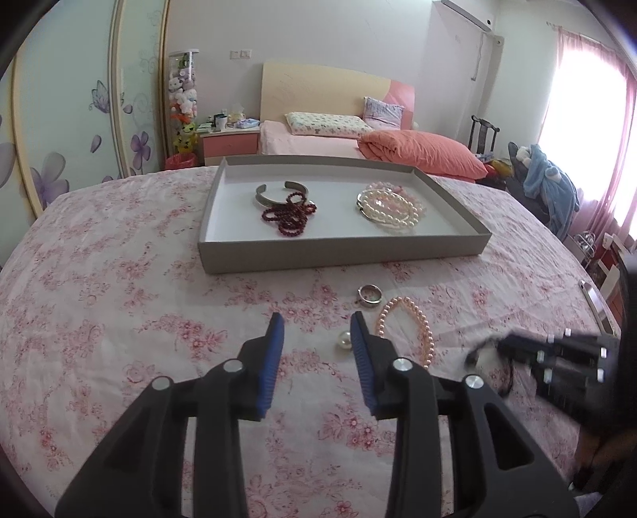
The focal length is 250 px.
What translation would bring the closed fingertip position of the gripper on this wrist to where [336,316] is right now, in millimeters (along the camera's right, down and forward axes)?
(14, 8, 53)

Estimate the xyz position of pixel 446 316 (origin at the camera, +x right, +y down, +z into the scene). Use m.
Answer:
(0.115, 0.051, 0.194)

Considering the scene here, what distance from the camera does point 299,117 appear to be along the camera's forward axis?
5.512 feet

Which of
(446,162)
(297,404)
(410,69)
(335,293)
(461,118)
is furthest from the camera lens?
(461,118)

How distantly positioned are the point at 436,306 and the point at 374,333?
72 mm

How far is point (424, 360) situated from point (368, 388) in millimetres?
109

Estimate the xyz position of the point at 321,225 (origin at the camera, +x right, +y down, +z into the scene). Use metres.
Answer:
(0.005, -0.038, 0.270)

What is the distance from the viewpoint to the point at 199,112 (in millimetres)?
1669

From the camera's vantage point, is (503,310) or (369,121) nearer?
(503,310)

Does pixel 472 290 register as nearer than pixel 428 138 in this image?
Yes

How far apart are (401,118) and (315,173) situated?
2.21 m

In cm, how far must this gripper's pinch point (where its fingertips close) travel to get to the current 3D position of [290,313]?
5.5

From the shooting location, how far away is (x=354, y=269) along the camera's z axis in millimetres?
225

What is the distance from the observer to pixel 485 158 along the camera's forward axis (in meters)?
1.91

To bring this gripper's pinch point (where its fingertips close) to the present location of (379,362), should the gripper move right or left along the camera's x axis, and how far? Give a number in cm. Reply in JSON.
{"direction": "right", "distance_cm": 2.2}

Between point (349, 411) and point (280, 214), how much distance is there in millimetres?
206

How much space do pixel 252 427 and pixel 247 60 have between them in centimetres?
229.8

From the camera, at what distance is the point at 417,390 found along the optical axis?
63mm

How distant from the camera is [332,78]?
1.71 metres

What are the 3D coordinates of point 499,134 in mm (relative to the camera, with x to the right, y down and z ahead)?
(2119, -1467, 1973)

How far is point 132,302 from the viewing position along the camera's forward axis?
0.528 ft

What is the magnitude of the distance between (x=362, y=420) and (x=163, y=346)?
0.470 feet

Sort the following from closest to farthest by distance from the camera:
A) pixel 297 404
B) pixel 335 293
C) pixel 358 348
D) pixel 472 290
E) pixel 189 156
pixel 358 348 → pixel 297 404 → pixel 335 293 → pixel 472 290 → pixel 189 156

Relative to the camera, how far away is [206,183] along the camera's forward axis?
1.063ft

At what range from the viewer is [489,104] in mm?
1995

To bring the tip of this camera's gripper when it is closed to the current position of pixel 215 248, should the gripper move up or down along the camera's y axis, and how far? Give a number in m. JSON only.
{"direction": "up", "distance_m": 0.044}

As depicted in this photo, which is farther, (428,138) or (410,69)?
(410,69)
